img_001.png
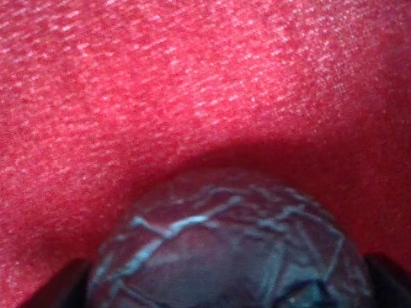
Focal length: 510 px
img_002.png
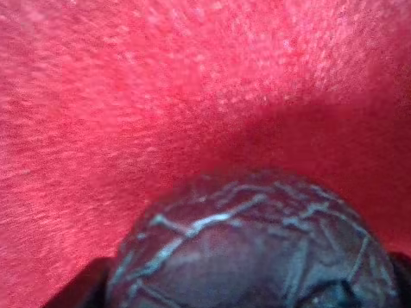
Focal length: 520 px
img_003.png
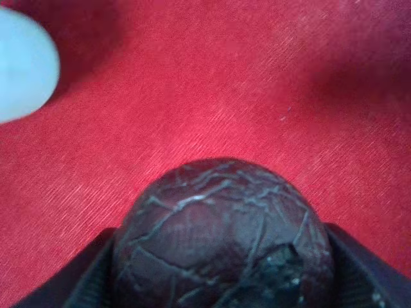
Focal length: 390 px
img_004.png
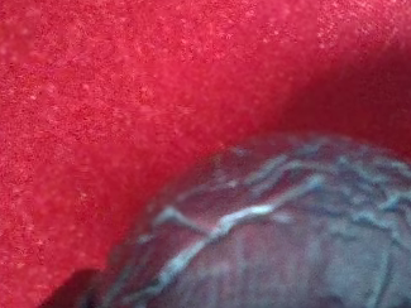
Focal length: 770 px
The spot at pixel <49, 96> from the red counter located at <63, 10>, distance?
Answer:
My estimate is 0.017 m.
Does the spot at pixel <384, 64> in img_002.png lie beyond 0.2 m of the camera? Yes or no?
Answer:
No.
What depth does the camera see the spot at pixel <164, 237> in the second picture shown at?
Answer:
Roughly 0.090 m from the viewpoint.
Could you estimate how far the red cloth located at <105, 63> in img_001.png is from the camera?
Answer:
Its depth is about 0.116 m.
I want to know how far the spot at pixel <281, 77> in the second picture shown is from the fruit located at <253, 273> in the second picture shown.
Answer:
~0.069 m
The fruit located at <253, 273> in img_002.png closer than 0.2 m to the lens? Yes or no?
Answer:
Yes.
